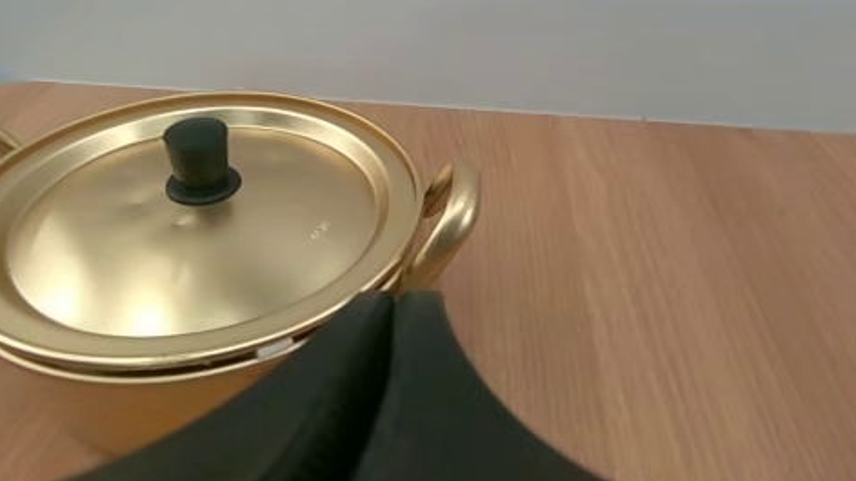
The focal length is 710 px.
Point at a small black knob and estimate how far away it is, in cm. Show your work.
Position in the image: (202, 162)
Opposite edges: (198, 116), (204, 203)
Apparent size = sqrt((204 - 198)^2 + (203 - 116)^2) = 87 px
Real size: about 3.0 cm
Distance = focal length * real size / apparent size = 710 * 3.0 / 87 = 24.5 cm
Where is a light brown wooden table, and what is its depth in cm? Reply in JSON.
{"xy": [755, 309], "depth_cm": 34.2}
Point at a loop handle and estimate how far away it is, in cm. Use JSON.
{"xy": [447, 220], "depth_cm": 21.9}
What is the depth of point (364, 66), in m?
0.491
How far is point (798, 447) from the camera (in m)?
0.274
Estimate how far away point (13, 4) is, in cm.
47.3
